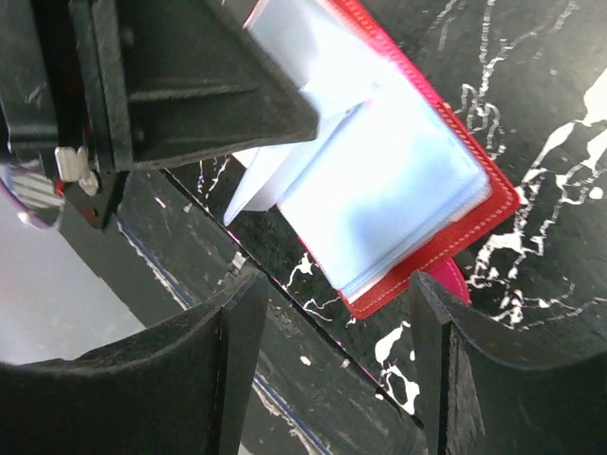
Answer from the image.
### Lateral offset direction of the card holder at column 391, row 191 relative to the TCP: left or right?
Right.

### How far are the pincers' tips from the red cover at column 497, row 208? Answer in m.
0.076m.

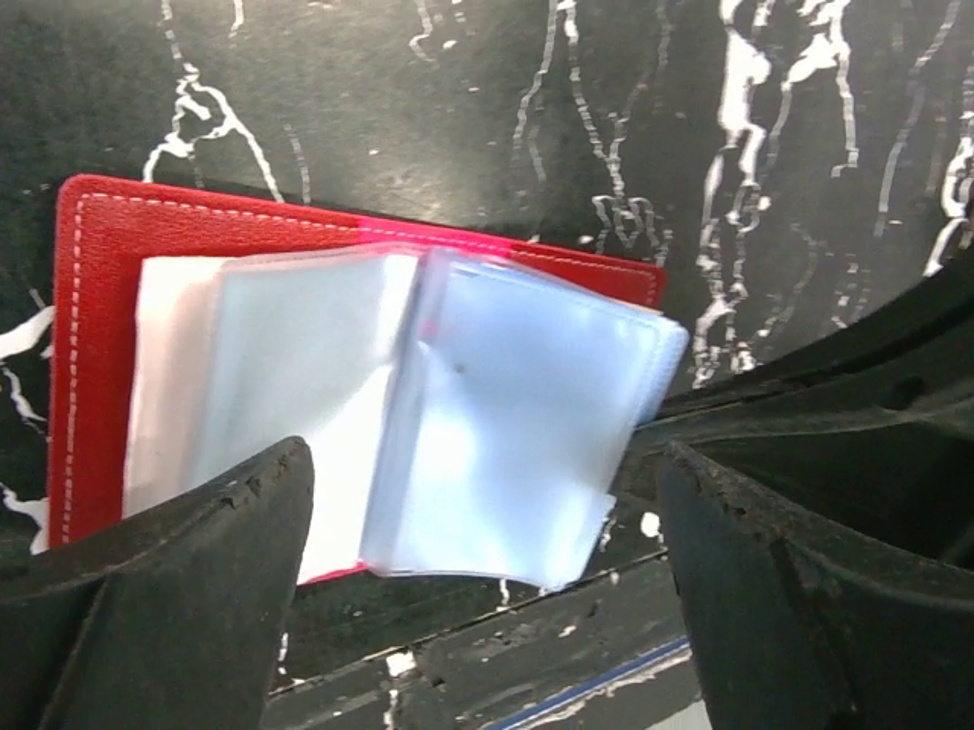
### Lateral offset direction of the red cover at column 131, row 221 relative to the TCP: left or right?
Left.

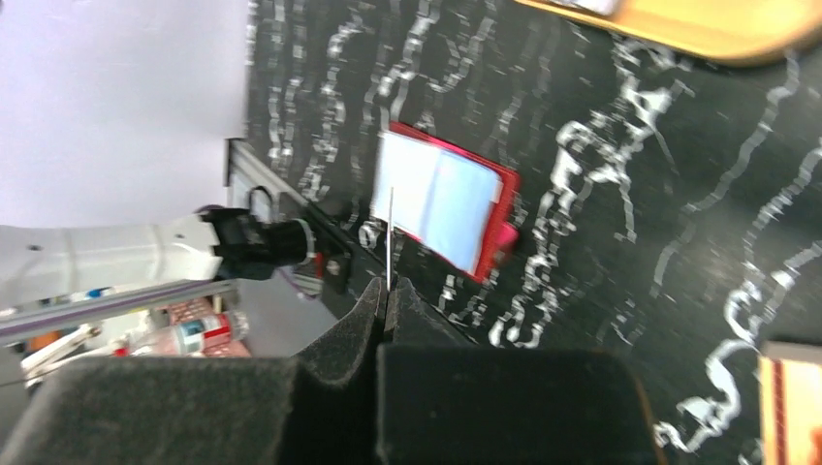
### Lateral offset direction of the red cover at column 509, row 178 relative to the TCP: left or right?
Right.

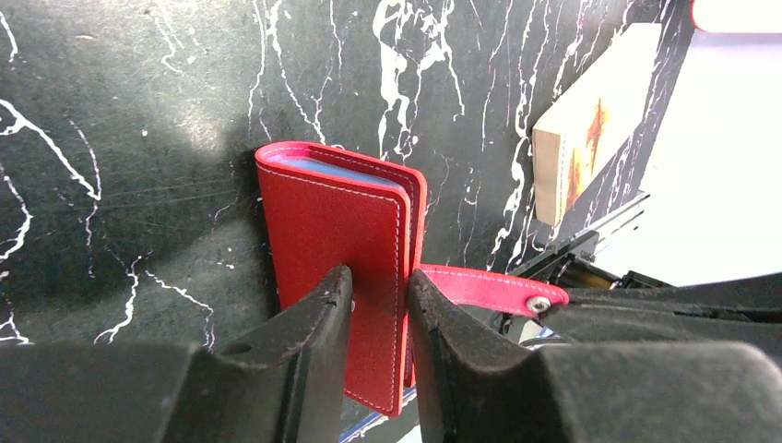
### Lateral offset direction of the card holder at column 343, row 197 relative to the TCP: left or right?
Left.

